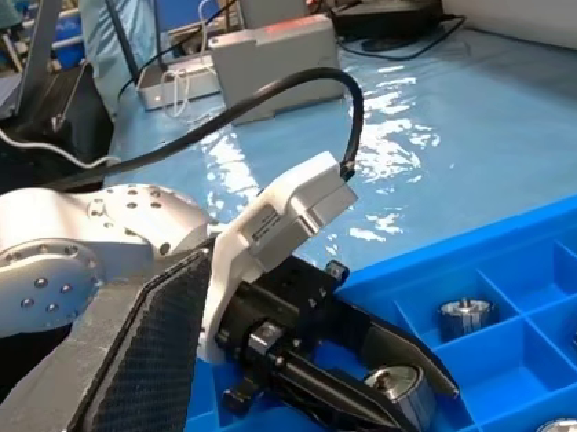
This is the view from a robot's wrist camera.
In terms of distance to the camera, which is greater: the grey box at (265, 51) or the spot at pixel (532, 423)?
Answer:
the grey box at (265, 51)
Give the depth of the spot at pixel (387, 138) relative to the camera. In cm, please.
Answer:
The depth is 62.5 cm.
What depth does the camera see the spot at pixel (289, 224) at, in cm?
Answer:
Maybe 22.8 cm.
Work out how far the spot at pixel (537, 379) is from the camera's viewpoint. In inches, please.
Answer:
It's roughly 10.2 in from the lens.
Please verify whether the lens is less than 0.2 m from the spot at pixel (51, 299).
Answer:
No
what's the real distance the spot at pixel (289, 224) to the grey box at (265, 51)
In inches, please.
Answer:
Just about 23.2 in.
